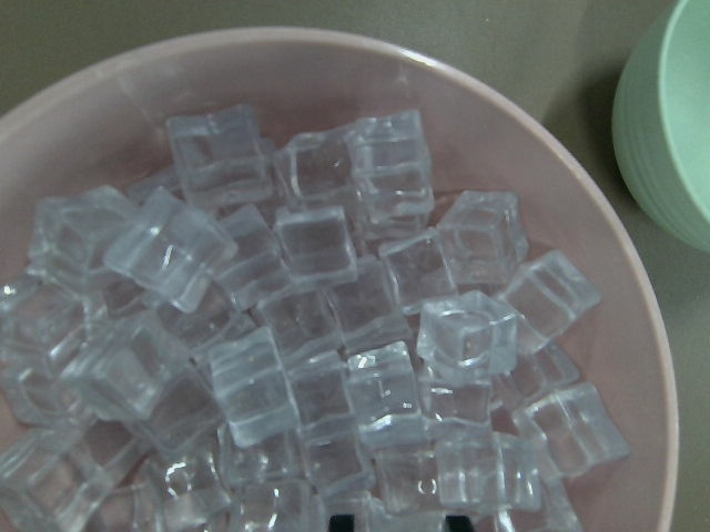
The camera is separated from the surface at column 107, row 284 by 13.8 centimetres.
The camera sees the surface at column 511, row 422 at a depth of 16.8 centimetres.
From the lens, the surface at column 124, row 71 is about 11.0 centimetres away.
The surface at column 172, row 360 sits 14.8 centimetres from the camera.
